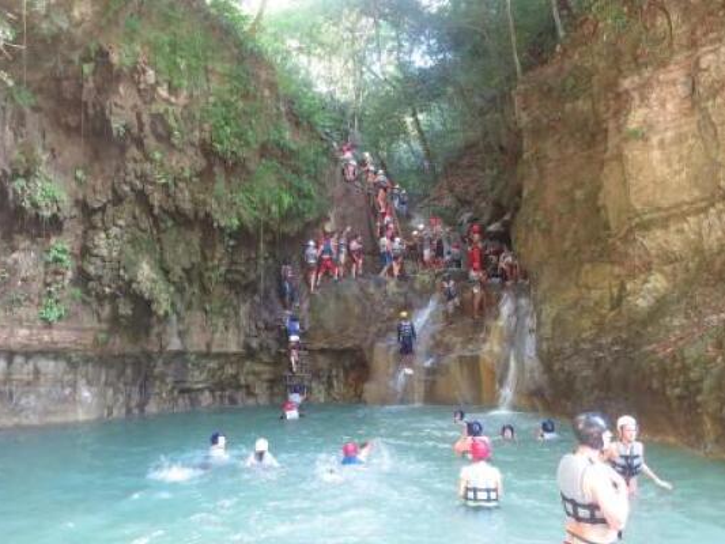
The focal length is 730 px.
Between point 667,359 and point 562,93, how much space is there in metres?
8.06

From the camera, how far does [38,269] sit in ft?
59.7

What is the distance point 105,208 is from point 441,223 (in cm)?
1340

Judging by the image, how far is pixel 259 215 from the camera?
849 inches

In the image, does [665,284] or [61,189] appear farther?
[61,189]

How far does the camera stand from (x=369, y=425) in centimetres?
1697

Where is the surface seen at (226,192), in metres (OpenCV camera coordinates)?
(-3.85, -2.26, 20.82)

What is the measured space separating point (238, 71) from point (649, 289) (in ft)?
43.0

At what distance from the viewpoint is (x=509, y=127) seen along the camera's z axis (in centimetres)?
2432

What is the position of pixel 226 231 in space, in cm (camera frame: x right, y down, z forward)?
(-391, -116, 2117)

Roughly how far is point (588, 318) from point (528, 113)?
6.05 m

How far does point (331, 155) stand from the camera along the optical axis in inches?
1017

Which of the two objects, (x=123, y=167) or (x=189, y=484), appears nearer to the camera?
(x=189, y=484)

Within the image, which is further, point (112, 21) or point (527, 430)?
point (112, 21)

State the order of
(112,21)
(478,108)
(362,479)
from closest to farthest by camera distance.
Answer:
(362,479) < (112,21) < (478,108)

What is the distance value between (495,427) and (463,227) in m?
14.6

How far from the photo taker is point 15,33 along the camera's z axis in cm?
1723

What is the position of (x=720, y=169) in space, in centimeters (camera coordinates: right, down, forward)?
(674, -194, 1354)

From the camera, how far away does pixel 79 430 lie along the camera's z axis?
55.8 feet

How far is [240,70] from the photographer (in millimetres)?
21284

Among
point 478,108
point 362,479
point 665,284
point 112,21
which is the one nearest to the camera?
point 362,479

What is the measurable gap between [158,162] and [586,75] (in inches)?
429

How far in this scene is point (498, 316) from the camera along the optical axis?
19578 millimetres
